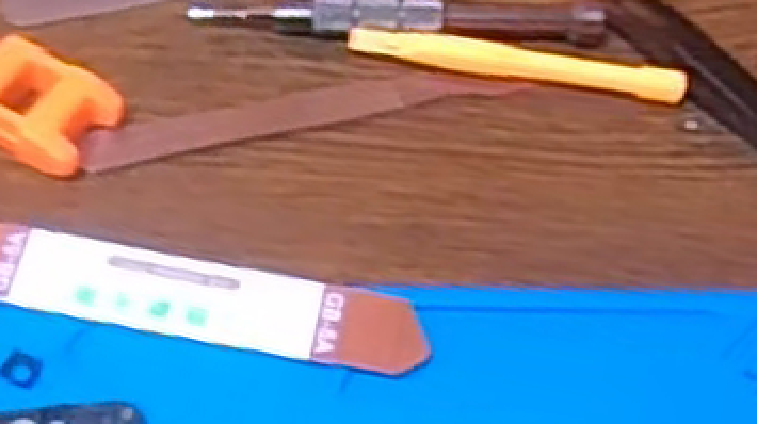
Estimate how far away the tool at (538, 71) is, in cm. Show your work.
Edge pixels: (346, 37), (688, 91)
Actual size parallel to the image plane ≈ 8.8 cm
Size in the image = √((688 − 346)² + (91 − 37)²) = 346 px
Focal length ≈ 1390 px
Distance = focal length × actual size / size in the image = 1390 × 8.8 / 346 = 35.4 cm
